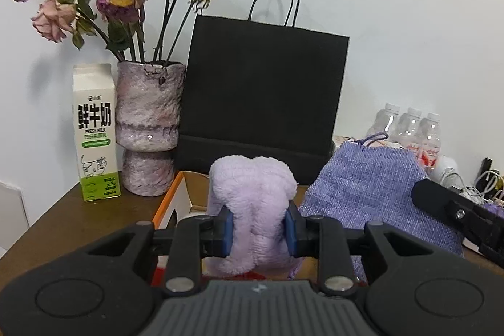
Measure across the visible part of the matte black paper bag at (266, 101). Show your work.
Physical span ≈ 25.1 cm
Endpoints: (183, 89), (337, 112)
Apparent span = √((337 - 183)² + (112 - 89)²) = 156 px
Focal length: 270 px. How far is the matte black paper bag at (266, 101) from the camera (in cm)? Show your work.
Distance from the camera = focal length · physical span / apparent span = 270 · 25.1 / 156 = 43.4 cm
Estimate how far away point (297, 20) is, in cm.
49.8
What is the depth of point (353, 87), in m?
0.539
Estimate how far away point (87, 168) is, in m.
0.389
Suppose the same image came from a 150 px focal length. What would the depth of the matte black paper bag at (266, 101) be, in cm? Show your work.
Distance from the camera = focal length · physical span / apparent span = 150 · 25.1 / 156 = 24.1 cm
